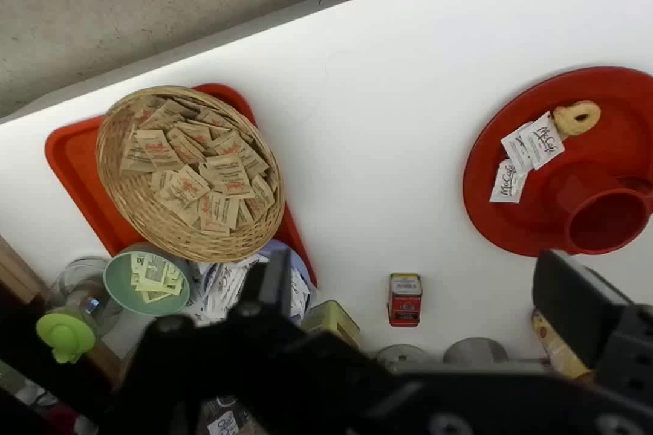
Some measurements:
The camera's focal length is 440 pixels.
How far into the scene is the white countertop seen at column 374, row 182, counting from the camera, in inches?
23.2 inches
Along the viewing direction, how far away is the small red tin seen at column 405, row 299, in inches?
25.6 inches
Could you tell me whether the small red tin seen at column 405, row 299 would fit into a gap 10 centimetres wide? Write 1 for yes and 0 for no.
1
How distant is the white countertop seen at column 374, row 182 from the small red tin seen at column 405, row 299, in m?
0.187 metres
